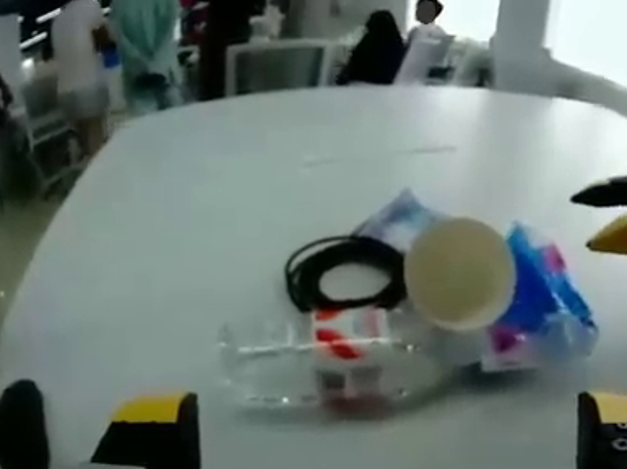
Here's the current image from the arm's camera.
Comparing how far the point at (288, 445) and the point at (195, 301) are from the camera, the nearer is the point at (288, 445).
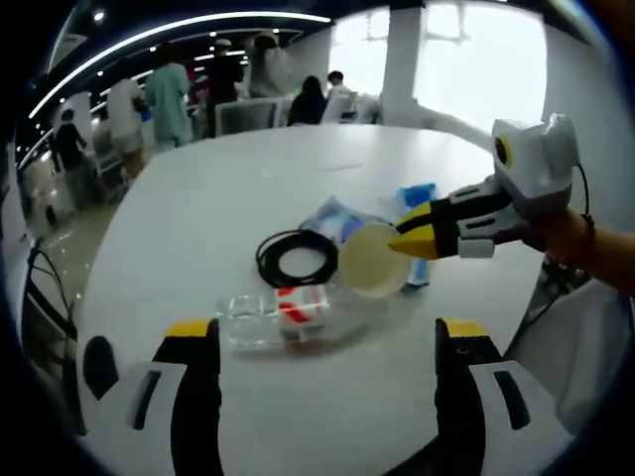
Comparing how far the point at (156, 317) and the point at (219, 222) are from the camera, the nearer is the point at (156, 317).
